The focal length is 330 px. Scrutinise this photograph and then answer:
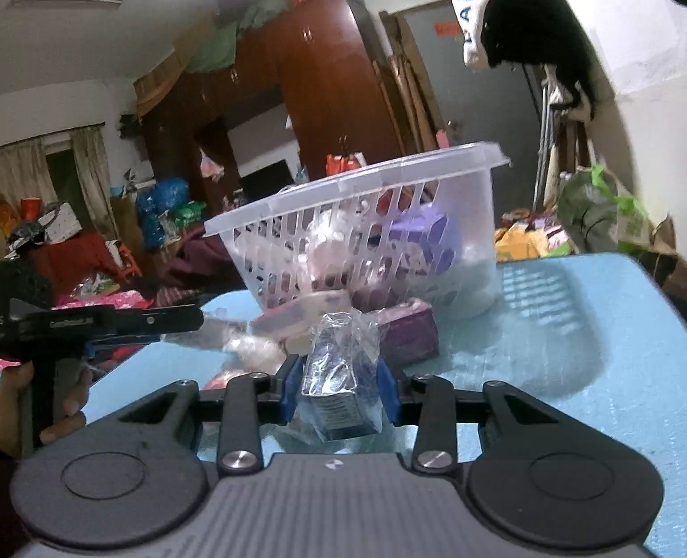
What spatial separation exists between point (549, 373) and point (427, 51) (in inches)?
106.50

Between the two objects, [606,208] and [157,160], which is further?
[157,160]

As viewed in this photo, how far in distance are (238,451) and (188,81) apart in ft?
11.744

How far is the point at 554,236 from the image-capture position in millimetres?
839

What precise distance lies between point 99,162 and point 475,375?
4.361 metres

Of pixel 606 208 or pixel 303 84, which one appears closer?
pixel 606 208

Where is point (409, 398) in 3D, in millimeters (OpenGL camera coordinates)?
(20, -35, -93)

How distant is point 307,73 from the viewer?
87.64 inches

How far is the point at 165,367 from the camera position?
329 millimetres

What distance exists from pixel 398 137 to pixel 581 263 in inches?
85.49

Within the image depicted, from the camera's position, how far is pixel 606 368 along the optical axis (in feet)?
0.480

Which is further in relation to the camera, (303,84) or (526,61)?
(303,84)

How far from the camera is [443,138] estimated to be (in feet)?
7.856

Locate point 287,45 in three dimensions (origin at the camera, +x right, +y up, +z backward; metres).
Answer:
(-0.441, 1.873, -2.165)

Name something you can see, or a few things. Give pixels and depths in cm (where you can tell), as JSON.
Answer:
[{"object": "purple box", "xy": [408, 331], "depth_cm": 21.8}, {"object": "clear-wrapped dark box", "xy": [339, 386]}, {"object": "table", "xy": [567, 342], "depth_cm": 18.2}]

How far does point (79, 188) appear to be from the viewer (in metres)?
2.817

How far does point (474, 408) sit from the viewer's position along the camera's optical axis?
0.084 meters

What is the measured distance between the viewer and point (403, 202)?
231 millimetres
